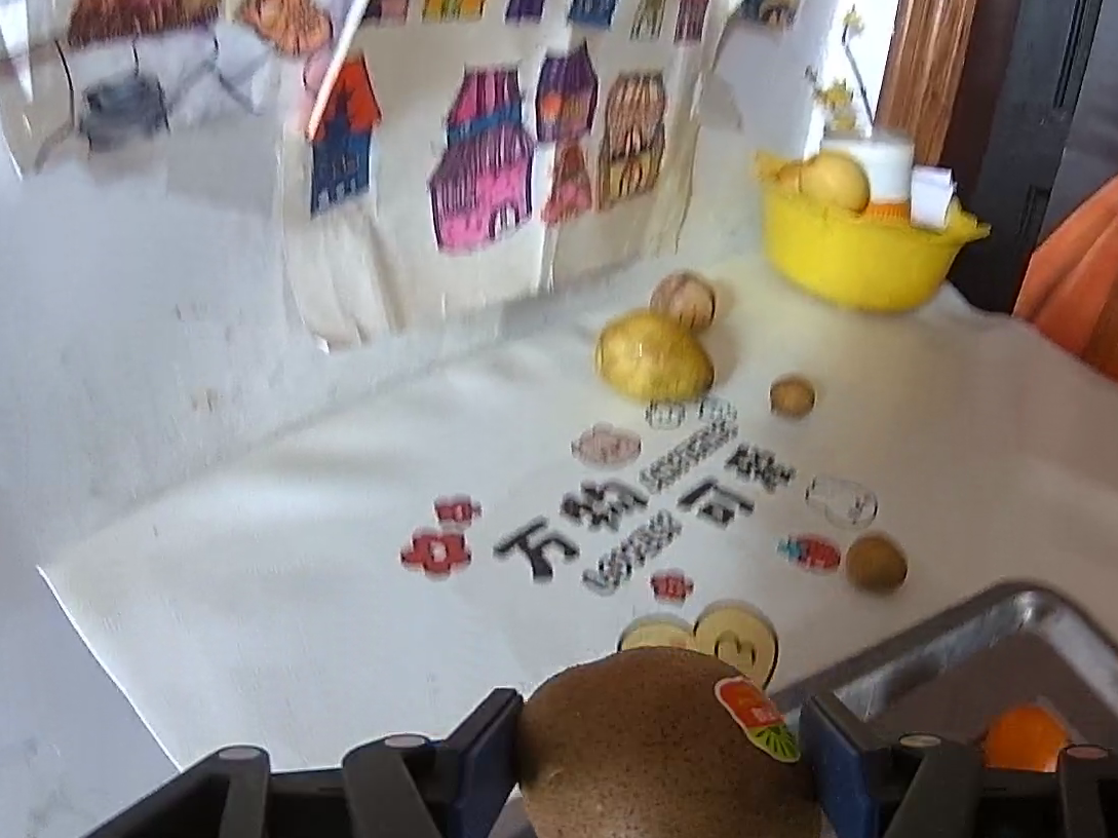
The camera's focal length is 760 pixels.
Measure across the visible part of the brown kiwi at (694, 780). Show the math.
Physical span ≈ 5.2 cm
Edge pixels: (521, 787), (811, 776)
Span in the image = √((811 − 521)² + (787 − 776)²) = 290 px
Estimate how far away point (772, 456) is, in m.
0.44
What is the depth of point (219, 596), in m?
0.29
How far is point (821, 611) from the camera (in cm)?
34.3
